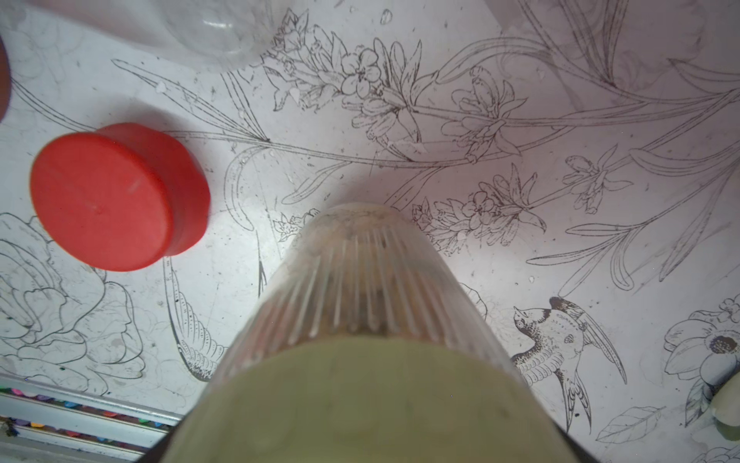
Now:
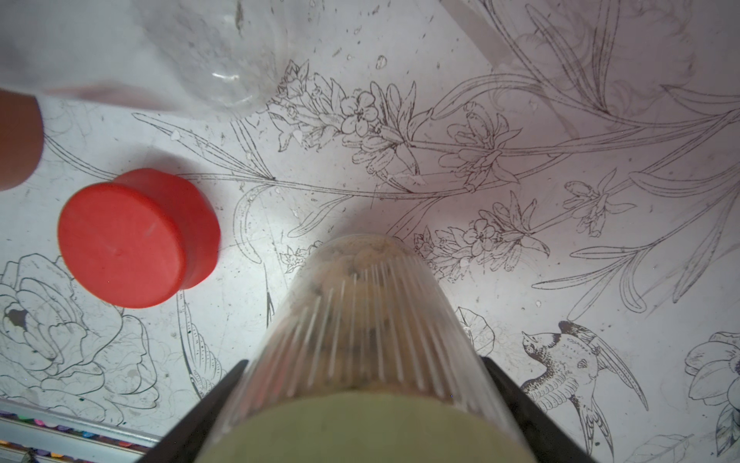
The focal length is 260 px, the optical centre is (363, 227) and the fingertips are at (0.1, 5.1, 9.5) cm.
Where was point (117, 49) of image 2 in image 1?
out of view
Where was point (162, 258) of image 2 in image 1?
[147, 219]
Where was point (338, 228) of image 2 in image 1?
[334, 196]
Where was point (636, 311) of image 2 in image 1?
[623, 288]
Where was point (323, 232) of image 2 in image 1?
[319, 200]
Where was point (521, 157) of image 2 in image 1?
[525, 128]
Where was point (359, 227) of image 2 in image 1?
[356, 196]
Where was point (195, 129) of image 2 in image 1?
[182, 82]
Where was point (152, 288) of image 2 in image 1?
[136, 250]
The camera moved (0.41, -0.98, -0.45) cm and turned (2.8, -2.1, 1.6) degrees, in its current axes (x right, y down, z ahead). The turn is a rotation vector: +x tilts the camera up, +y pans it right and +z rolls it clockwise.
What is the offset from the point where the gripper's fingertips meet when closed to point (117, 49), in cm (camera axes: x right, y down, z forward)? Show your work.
In image 1: out of view, so can't triangulate
Depth by eye ≈ 13.7 cm
Right of the camera ≈ -13.0 cm
Down from the camera ≈ -8.7 cm
From the fingertips = (right, down, depth) − fingertips = (-13.0, -8.7, 13.7) − (0.1, 5.1, 9.5) = (-13.1, -13.8, 4.2) cm
If I closed now, would that point be between the fingertips? no
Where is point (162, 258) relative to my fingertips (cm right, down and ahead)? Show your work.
In image 1: (147, 219)
Lens distortion: small, but non-square pixels can throw off triangulation
Depth by eye ≈ 13.5 cm
Right of the camera = (x − centre x) × depth ÷ focal length = (162 − 363) × 13.5 ÷ 260 = -10.4 cm
Down from the camera = (y − centre y) × depth ÷ focal length = (258 − 227) × 13.5 ÷ 260 = 1.6 cm
From the fingertips = (right, down, depth) − fingertips = (-10.4, 1.6, 13.5) − (0.1, 5.1, 9.5) = (-10.5, -3.5, 4.0) cm
If I closed now, would that point be between the fingertips? no
